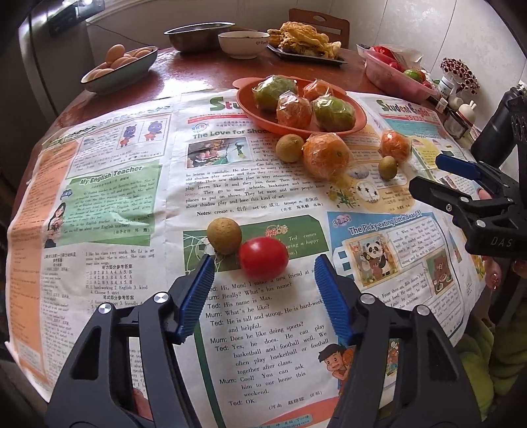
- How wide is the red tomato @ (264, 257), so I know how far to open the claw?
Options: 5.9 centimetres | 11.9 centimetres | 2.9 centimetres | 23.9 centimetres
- 2.9 centimetres
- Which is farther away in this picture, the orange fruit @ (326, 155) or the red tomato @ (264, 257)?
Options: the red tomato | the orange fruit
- the orange fruit
